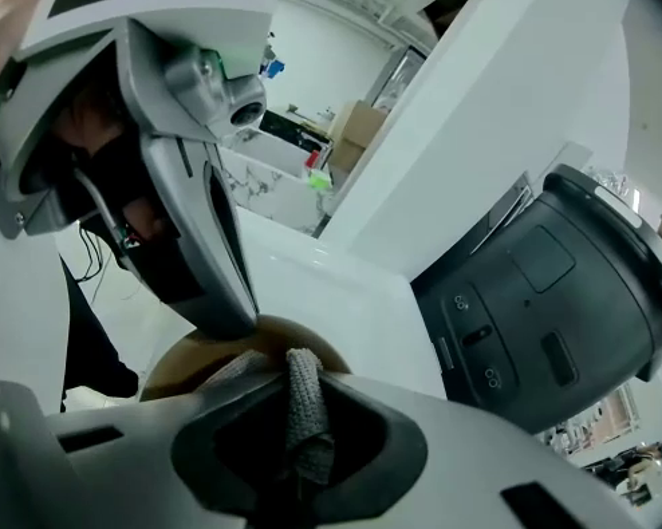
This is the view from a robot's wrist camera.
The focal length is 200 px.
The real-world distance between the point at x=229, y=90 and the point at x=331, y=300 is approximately 15.4 inches.
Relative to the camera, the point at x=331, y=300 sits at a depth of 16.9 inches.
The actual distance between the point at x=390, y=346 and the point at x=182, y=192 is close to 16.7 inches.
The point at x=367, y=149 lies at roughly 49.9 inches from the camera.
